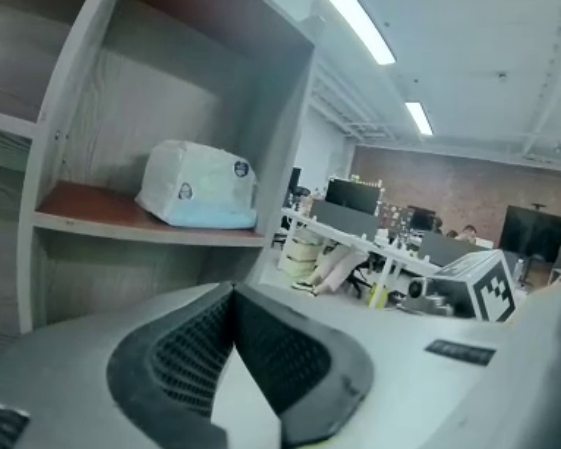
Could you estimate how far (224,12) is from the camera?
19.0 centimetres

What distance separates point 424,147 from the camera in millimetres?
4316

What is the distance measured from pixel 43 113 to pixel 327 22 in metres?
2.755

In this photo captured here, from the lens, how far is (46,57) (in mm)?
118

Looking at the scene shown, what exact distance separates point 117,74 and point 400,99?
12.116 feet

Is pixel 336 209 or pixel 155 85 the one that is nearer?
pixel 155 85

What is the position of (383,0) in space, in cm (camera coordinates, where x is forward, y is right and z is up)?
(133.1, 107.0, 191.7)

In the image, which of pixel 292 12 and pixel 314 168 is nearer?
pixel 292 12

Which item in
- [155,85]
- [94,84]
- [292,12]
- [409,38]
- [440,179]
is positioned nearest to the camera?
[94,84]

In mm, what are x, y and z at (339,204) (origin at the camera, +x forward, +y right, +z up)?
(2472, 649, 205)

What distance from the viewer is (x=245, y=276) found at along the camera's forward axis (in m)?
0.313

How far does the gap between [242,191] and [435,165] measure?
541.9 cm

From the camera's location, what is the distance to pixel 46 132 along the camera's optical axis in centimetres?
9.3

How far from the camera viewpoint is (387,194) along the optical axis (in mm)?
5001

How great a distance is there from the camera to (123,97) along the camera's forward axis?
0.207 m

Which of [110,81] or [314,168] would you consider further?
[314,168]

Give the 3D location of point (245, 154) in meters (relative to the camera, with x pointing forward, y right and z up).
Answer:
(0.331, -0.054, 0.108)

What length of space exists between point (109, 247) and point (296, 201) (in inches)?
117.49

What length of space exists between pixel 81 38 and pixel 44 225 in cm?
14.8

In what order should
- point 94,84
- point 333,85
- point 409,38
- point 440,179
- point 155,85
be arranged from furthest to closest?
1. point 440,179
2. point 333,85
3. point 409,38
4. point 155,85
5. point 94,84

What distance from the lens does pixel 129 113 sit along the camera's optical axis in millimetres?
221

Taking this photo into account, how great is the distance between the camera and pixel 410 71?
7.578ft

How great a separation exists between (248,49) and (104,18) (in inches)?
8.62
